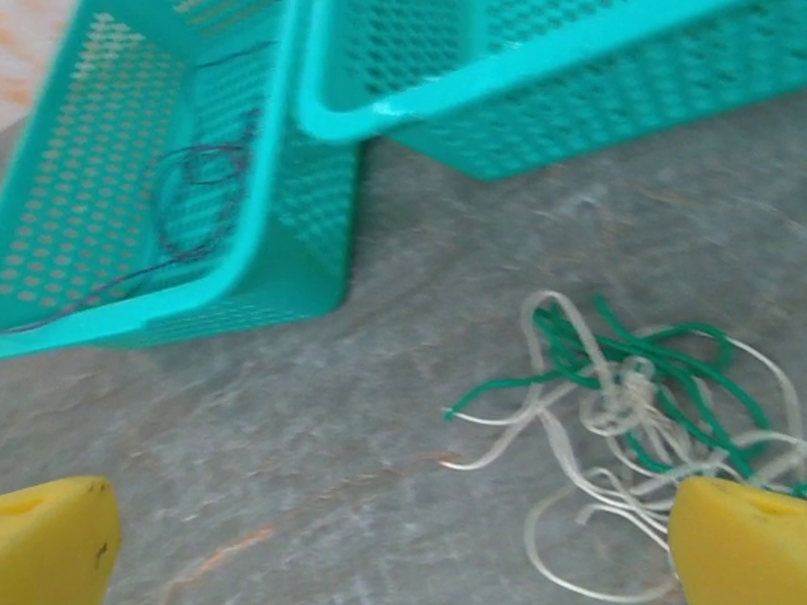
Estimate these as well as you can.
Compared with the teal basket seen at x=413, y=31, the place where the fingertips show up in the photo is lower.
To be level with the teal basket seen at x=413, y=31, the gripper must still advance 28 cm.
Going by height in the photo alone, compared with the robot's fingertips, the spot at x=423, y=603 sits lower.
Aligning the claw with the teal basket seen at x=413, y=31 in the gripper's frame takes 1 cm right and 6 cm up.
